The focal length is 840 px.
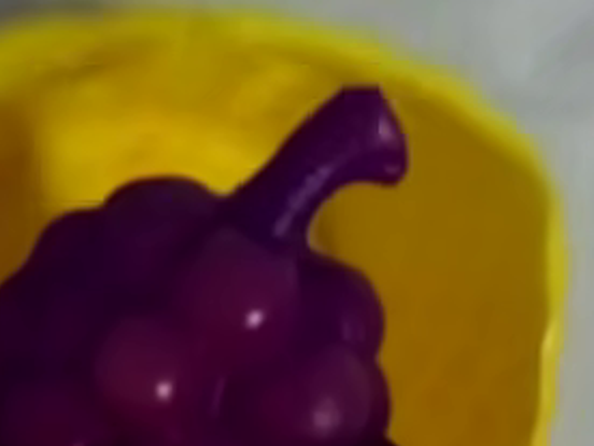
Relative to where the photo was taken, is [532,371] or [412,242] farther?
[412,242]

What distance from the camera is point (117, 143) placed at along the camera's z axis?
265mm

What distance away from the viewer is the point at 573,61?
0.312 m

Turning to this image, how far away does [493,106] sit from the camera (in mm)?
305

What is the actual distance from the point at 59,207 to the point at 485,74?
0.162 m

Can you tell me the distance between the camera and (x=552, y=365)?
0.197m

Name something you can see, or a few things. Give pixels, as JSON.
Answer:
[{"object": "grapes", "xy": [168, 397]}]

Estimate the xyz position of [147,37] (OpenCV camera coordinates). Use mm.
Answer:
(-29, -37, 163)

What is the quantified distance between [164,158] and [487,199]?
0.111 metres

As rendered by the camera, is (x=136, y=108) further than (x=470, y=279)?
Yes

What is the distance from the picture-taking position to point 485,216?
21.3 centimetres

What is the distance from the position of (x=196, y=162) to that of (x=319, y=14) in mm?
71

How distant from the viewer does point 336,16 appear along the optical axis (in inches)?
11.48

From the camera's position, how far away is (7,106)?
0.243m

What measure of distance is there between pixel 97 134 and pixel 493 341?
0.455ft

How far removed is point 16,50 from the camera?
0.154 metres

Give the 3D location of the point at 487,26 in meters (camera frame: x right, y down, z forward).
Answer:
(0.073, -0.073, 0.303)

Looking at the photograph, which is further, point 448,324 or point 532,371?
point 448,324
